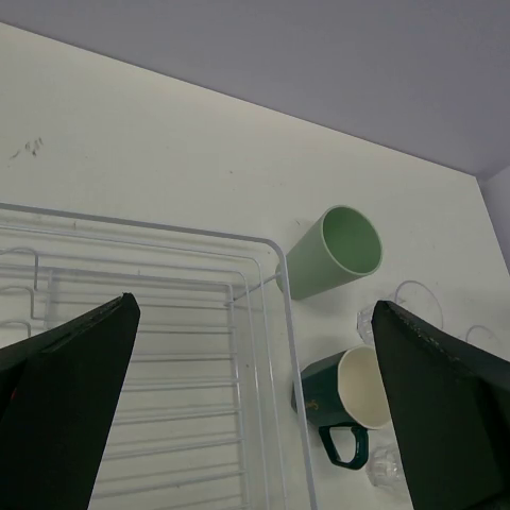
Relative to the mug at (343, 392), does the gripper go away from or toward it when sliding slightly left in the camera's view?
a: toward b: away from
b
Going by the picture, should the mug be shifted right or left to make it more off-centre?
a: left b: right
b
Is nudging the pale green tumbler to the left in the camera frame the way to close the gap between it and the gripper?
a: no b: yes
b
